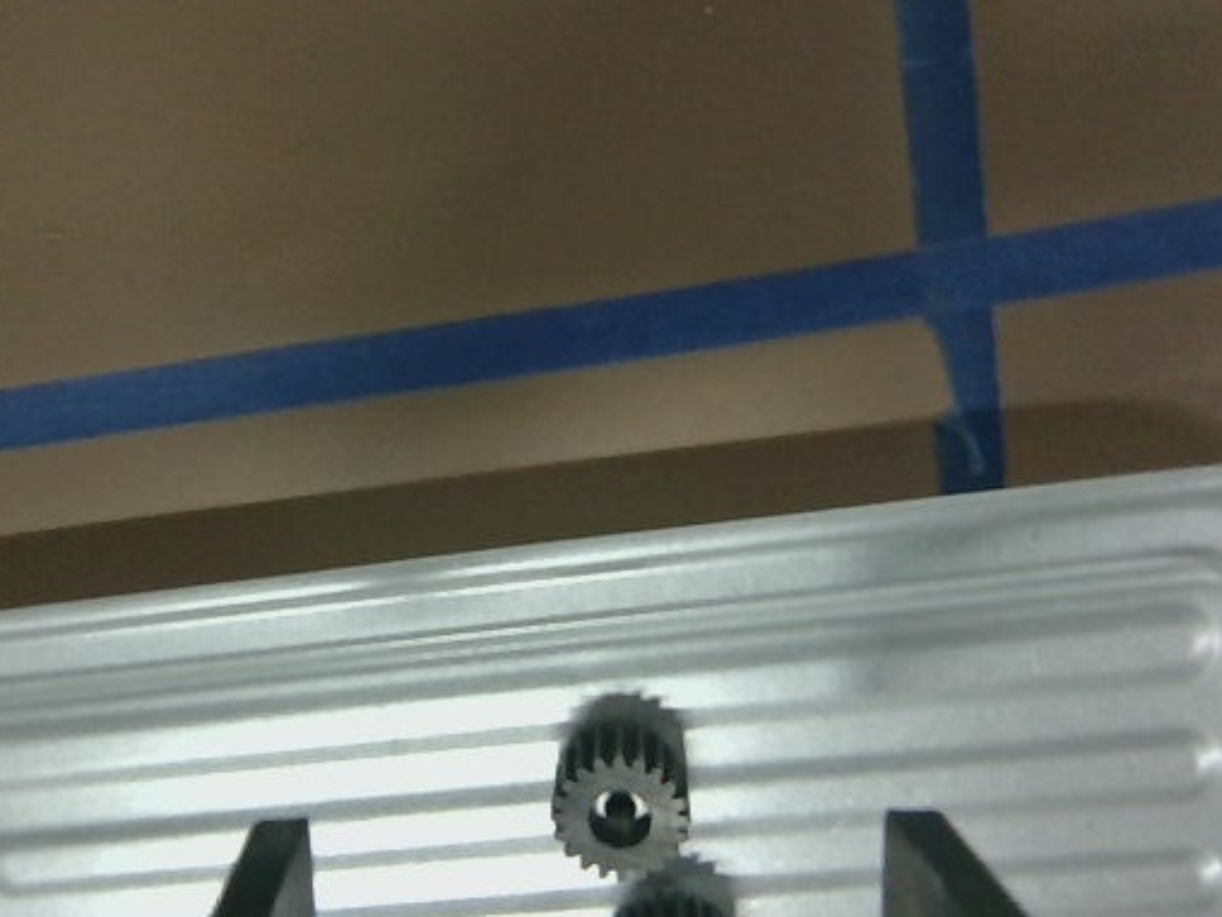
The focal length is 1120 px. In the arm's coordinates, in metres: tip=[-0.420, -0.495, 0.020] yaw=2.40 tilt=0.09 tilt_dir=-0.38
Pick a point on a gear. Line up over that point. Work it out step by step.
Gear: pixel (619, 790)
Spot straight below the gripper: (594, 813)
Gap right in the picture ~ 0.004 m
Gap up in the picture ~ 0.003 m
Picture right, in the arm's axes = (cos(yaw), sin(yaw)) = (cos(2.40), sin(2.40)) = (-0.737, 0.675)
Picture up, in the arm's axes = (-sin(yaw), cos(yaw)) = (-0.675, -0.737)
Move = gap right * picture right + gap up * picture up = 0.004 * (-0.737, 0.675) + 0.003 * (-0.675, -0.737) = (-0.005, 0.000) m
Target = tip + move = (-0.420, -0.495) + (-0.005, 0.000) = (-0.425, -0.495) m
Length of the move = sqrt((-0.005)**2 + 0.000**2) = 0.005 m
Lined up to begin with (within 0.02 m)? 0.005 < 0.02, so yes
